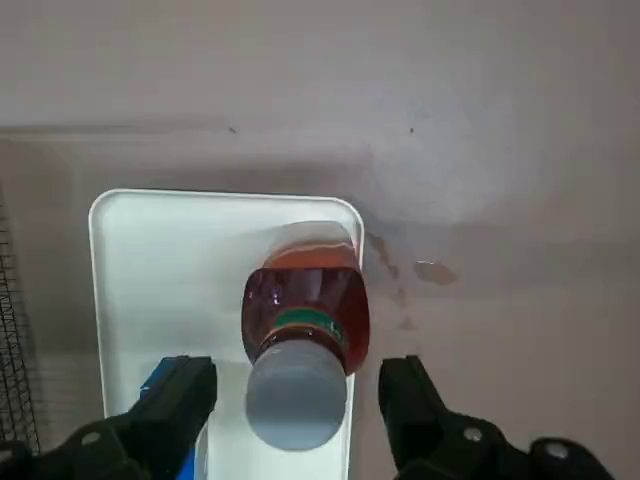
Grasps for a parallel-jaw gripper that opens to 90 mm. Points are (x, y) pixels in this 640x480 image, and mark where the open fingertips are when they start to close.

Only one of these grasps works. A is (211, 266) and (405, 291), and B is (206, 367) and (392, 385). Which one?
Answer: B

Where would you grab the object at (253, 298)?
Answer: [[241, 368], [358, 380]]

